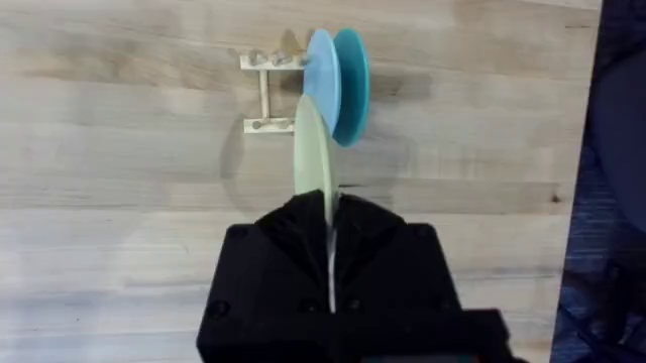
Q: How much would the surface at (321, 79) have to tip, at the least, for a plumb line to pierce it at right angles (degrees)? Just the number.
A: 84
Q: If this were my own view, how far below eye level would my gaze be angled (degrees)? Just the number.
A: 77
